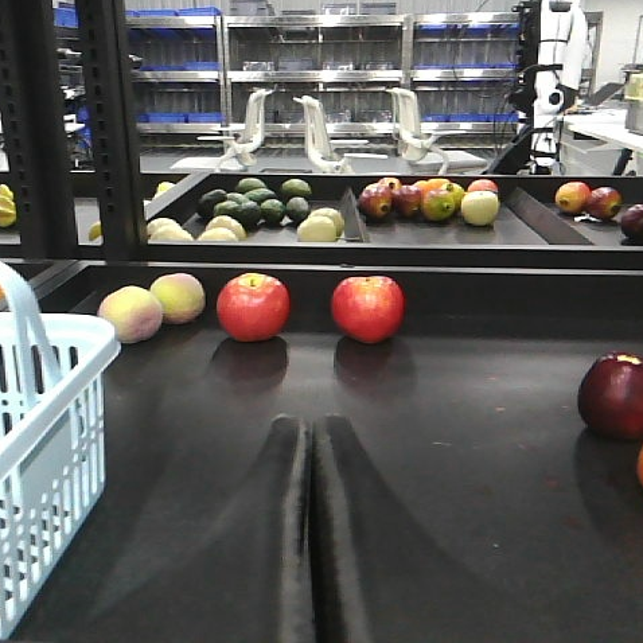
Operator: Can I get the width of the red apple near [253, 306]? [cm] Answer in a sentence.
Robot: The red apple near [253, 306] is approximately 9.6 cm in width.
